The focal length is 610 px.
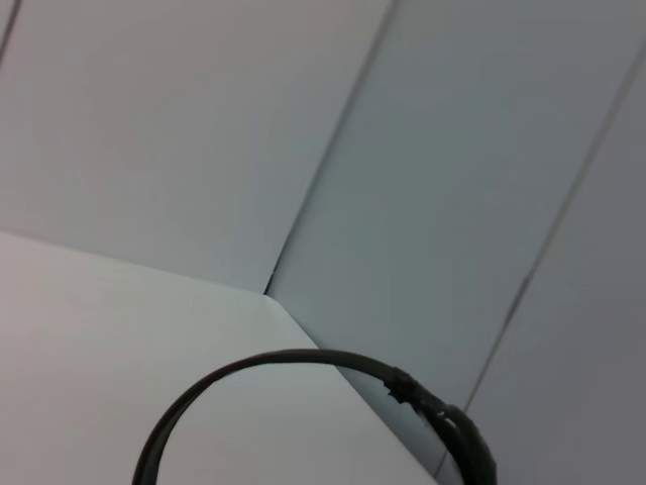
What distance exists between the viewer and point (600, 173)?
1.704 ft

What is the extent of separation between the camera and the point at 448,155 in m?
0.67

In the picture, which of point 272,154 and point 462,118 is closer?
point 462,118

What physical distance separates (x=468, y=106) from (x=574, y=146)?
5.83 inches

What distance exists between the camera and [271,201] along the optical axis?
849 mm

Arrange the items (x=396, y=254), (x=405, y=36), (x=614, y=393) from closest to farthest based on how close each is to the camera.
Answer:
1. (x=614, y=393)
2. (x=396, y=254)
3. (x=405, y=36)

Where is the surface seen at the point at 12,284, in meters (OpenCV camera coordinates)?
(-0.303, 0.039, 0.591)

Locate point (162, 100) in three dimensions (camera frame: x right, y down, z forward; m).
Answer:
(-0.199, -0.170, 0.731)

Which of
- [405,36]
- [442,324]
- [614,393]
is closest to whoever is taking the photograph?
[614,393]

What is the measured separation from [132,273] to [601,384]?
535 millimetres

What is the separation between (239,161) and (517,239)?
1.275 ft

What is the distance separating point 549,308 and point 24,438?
411mm

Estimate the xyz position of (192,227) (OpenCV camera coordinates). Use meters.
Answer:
(-0.182, -0.021, 0.811)

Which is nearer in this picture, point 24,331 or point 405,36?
point 24,331

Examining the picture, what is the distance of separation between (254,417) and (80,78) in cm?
42.2

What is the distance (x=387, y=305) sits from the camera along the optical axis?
0.69 meters

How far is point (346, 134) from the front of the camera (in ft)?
2.75

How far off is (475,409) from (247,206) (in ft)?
1.37

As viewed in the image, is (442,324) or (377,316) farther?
(377,316)

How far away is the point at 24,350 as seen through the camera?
0.49 meters

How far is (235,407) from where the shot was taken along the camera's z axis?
53.9 centimetres

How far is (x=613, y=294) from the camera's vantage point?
0.48m

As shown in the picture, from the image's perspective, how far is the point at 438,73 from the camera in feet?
2.34
